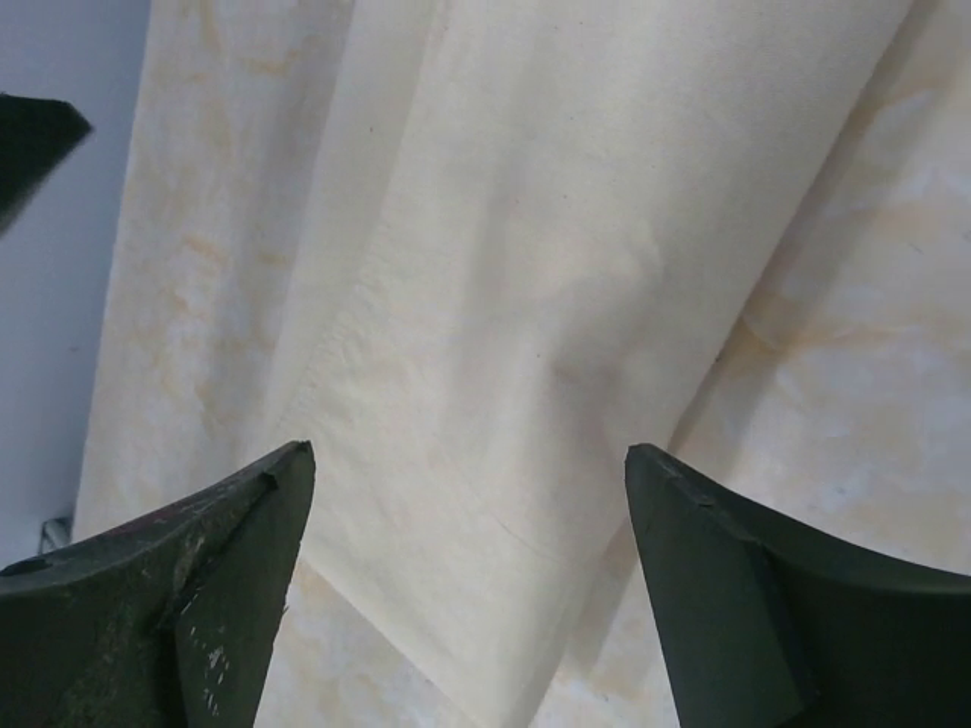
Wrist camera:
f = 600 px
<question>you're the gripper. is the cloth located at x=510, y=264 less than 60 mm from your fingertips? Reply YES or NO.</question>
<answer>NO</answer>
